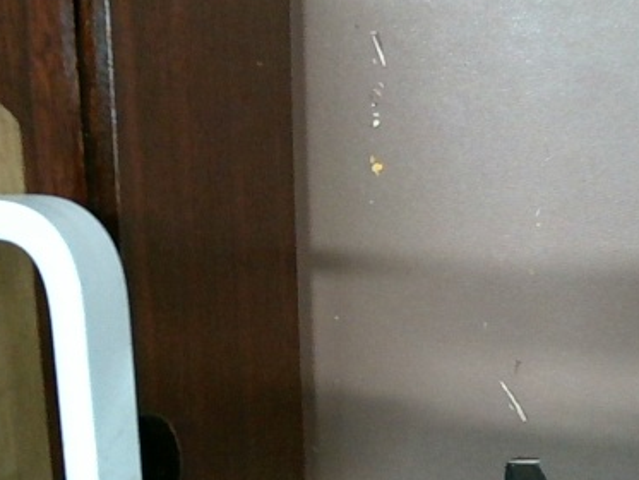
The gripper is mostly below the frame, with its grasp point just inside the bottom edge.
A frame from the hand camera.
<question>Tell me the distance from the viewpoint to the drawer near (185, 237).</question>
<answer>19.1 cm</answer>
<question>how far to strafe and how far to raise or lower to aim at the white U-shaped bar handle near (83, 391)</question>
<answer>Left by 3.7 cm, up by 3.7 cm</answer>
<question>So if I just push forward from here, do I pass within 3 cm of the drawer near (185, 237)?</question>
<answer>No</answer>
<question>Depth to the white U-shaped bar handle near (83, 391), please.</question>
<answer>11.6 cm</answer>
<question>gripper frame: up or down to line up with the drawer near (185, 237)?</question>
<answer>Up</answer>
